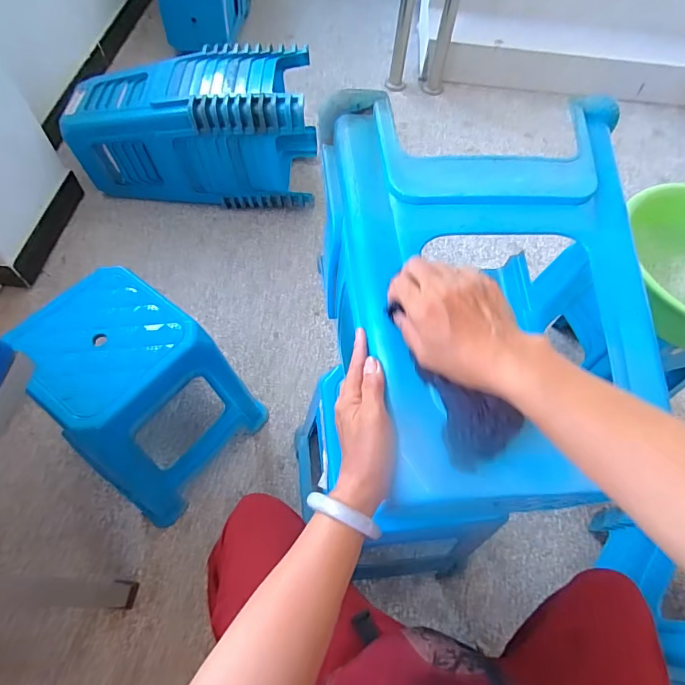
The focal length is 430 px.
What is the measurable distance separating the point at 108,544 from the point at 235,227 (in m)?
1.08

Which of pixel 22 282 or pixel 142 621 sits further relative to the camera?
pixel 22 282

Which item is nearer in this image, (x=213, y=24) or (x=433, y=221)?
(x=433, y=221)

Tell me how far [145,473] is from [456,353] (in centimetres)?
78.6

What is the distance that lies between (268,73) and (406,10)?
1076 millimetres

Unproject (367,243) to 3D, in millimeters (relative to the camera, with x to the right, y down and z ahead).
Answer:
(27, -105, 456)

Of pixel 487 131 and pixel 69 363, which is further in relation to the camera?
pixel 487 131

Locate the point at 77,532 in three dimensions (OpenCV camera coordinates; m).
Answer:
(-0.651, 0.467, 1.060)

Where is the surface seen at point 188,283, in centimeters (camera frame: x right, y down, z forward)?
(-52.4, -19.9, 146.3)

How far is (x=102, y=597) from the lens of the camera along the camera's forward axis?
98.4cm

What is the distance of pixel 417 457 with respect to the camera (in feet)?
1.28

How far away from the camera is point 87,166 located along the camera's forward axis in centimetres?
154.3

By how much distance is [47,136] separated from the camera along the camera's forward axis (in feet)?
4.95

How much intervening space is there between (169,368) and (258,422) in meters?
0.44

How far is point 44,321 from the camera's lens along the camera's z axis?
0.79m

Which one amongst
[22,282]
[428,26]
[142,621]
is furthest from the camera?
[428,26]

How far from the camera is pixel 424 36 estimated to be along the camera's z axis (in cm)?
233.3

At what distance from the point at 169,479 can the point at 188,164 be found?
42.39 inches

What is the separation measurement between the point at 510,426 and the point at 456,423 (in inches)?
1.74

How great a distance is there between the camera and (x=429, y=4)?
230.8 centimetres

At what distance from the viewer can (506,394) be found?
319mm

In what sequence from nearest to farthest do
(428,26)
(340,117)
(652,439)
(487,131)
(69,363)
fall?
1. (652,439)
2. (340,117)
3. (69,363)
4. (487,131)
5. (428,26)

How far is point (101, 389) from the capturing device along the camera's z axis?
732mm
